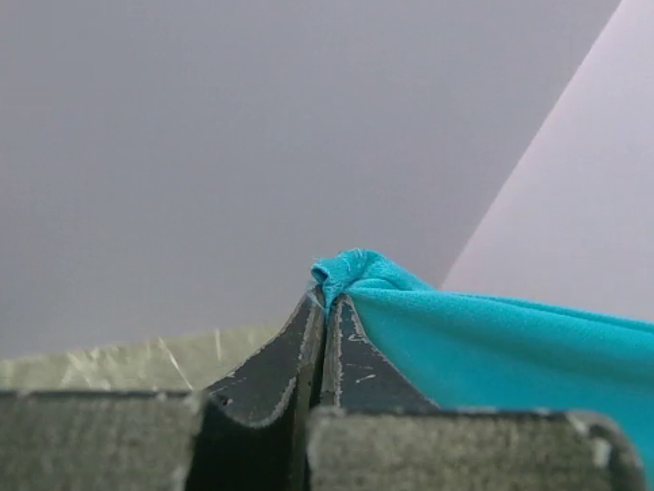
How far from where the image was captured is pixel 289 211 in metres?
0.766

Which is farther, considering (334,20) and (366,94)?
(366,94)

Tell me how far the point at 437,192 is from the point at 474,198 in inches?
4.47

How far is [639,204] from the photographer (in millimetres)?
811

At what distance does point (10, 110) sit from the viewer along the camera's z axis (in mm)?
499

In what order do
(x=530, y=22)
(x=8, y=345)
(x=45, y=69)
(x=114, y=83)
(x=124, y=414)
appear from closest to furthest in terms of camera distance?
(x=124, y=414), (x=45, y=69), (x=114, y=83), (x=8, y=345), (x=530, y=22)

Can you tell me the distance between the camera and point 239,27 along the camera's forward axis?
554 millimetres

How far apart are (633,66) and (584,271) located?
340 millimetres

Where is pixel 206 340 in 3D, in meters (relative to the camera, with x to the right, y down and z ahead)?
(-0.184, 0.145, 0.820)

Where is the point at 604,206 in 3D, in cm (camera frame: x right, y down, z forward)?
(46.3, -6.5, 85.5)

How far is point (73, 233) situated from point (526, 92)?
2.318 feet

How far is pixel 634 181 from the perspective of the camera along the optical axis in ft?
2.676

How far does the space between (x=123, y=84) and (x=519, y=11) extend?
1.785 feet

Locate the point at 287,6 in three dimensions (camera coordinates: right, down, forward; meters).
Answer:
(-0.042, -0.255, 0.563)

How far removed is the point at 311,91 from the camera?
2.132ft

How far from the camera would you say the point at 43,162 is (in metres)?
0.546

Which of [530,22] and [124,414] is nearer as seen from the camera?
[124,414]

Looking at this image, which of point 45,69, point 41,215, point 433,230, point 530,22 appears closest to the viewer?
point 45,69

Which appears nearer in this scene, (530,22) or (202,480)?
(202,480)

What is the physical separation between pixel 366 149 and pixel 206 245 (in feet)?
0.863

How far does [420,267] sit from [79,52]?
0.725 metres

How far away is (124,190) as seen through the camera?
612mm

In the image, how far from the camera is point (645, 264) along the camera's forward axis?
31.73 inches
